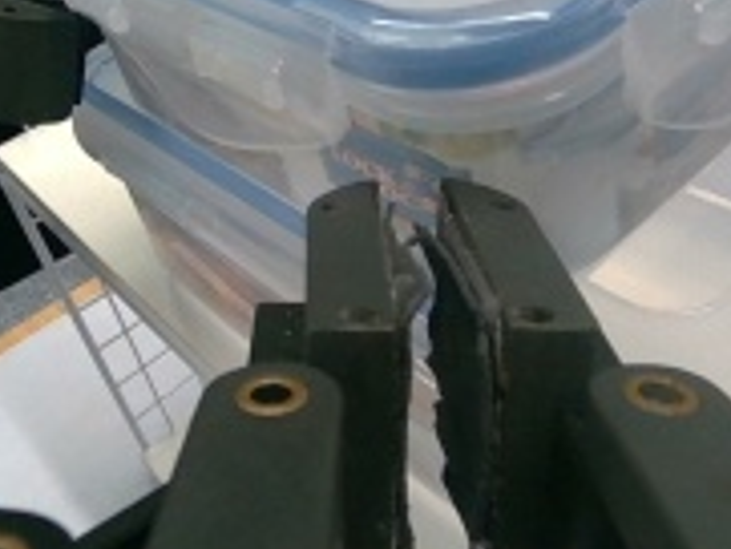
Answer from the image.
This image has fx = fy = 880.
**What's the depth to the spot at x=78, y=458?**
The spot at x=78, y=458 has a depth from the camera of 474 millimetres.

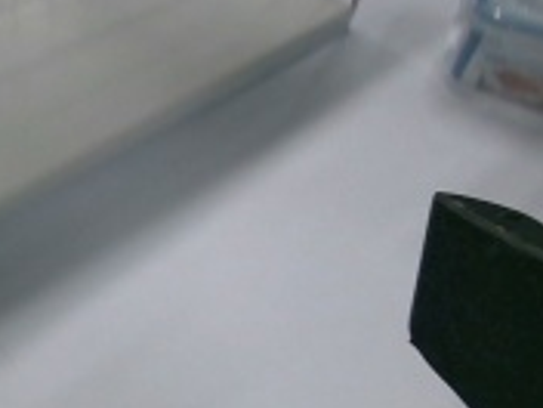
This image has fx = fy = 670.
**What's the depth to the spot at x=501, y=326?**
The spot at x=501, y=326 has a depth from the camera of 97 millimetres.

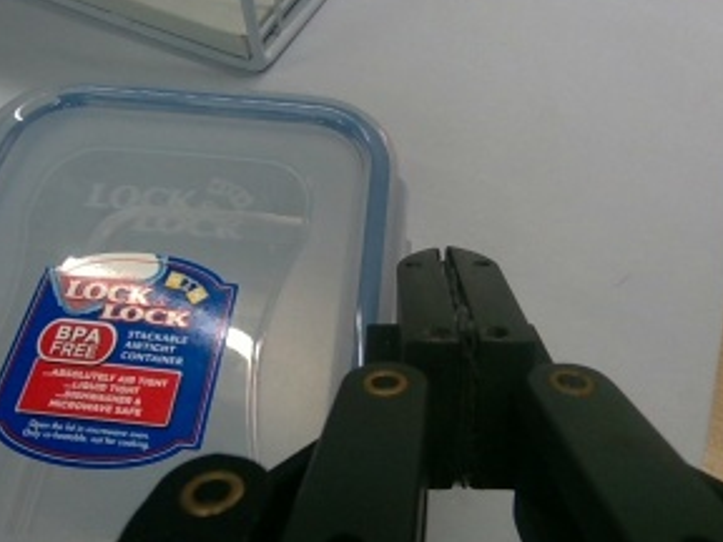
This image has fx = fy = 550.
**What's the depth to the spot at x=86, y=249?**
The spot at x=86, y=249 has a depth from the camera of 163 millimetres.

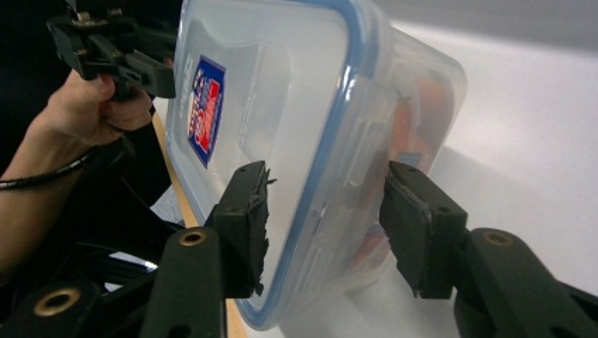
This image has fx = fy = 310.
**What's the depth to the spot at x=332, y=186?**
The spot at x=332, y=186 has a depth from the camera of 86 millimetres.

